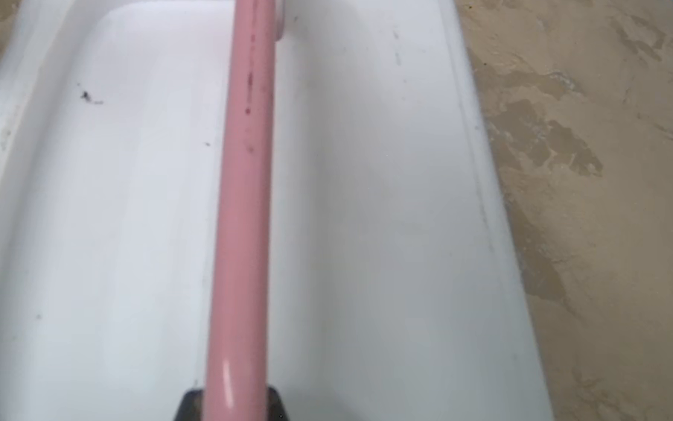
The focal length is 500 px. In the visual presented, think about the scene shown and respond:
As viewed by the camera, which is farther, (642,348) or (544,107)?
(544,107)

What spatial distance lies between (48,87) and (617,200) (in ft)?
1.007

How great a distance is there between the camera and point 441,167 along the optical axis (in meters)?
0.139

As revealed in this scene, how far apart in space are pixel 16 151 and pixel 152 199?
35mm

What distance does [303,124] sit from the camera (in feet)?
0.434

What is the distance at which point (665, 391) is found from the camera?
0.281 meters

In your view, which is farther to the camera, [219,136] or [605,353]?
[605,353]

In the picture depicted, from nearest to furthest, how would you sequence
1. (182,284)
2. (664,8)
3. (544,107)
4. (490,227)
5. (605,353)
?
(182,284), (490,227), (605,353), (544,107), (664,8)

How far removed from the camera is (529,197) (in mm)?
308

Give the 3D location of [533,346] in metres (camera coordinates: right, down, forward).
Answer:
(0.041, 0.027, 0.127)

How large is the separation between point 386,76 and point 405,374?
0.074 metres

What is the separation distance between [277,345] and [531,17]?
34.0 cm

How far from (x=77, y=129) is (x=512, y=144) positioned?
0.261 metres

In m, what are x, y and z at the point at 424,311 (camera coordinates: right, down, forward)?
(0.018, 0.020, 0.122)

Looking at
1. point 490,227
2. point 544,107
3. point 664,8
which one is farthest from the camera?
point 664,8

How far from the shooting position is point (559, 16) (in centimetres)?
38.4

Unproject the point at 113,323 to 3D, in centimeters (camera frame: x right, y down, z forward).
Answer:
(-5.0, 2.3, 10.9)

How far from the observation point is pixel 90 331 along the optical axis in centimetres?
10.6

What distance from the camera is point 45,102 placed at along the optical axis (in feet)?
0.391

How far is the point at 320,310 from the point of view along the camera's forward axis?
4.55 inches

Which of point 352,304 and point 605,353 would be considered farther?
point 605,353

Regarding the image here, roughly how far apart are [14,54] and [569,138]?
0.309 meters

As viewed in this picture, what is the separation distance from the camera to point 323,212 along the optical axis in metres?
0.124
